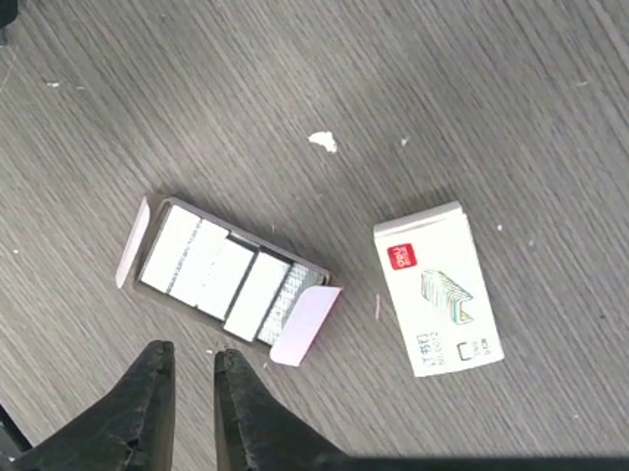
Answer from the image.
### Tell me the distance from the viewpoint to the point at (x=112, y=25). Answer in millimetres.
About 228 millimetres.

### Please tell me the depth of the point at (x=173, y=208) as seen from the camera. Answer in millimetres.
234 millimetres from the camera.

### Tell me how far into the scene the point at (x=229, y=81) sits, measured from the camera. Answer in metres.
Its depth is about 0.230 metres.

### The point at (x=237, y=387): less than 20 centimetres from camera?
yes

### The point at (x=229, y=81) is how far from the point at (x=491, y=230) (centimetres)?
Looks like 10.6 centimetres.

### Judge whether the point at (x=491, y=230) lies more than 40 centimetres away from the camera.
no

